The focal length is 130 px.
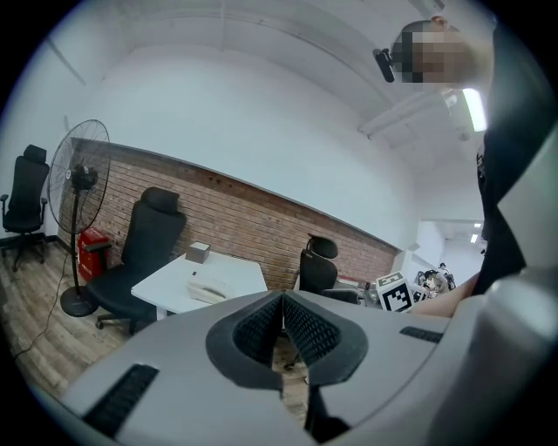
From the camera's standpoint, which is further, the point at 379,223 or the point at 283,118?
the point at 379,223

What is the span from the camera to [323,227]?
1.48 m

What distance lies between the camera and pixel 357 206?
1.47 m

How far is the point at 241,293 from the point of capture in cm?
61.7

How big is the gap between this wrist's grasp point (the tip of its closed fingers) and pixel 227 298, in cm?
49.5

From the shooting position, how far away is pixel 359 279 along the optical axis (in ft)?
5.77

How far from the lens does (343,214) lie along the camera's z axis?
1.40 metres

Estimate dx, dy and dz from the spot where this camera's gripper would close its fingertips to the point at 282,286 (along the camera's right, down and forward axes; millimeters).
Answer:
(-6, 613, 1235)

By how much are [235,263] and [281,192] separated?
726mm

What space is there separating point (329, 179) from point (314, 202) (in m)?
0.32

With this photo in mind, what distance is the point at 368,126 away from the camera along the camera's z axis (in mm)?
1383

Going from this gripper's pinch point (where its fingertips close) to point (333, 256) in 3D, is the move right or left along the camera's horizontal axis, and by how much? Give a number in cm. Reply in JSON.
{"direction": "right", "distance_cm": 36.3}

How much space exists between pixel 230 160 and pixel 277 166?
1.367ft

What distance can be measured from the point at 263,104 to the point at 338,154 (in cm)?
98.5

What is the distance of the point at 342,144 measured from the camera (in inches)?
53.78

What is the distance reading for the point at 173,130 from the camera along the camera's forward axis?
0.82 metres

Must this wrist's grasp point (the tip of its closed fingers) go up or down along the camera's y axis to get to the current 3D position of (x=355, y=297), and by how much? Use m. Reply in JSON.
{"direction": "down", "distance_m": 0.126}

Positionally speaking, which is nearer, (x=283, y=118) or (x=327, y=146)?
(x=283, y=118)

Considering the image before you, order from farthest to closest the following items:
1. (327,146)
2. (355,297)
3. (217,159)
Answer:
(327,146)
(217,159)
(355,297)

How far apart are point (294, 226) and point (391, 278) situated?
114.2 centimetres

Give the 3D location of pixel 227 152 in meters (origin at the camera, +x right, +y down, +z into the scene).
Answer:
(-0.467, -0.624, 0.993)

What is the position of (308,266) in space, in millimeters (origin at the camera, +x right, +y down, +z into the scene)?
(217, 342, 1045)

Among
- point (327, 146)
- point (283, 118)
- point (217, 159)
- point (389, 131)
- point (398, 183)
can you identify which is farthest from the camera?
point (398, 183)

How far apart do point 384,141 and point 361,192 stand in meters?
1.27

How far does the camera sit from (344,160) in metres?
1.38

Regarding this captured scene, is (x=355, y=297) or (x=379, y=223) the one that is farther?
(x=379, y=223)

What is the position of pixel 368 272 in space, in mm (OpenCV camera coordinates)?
(1386, 764, 1822)
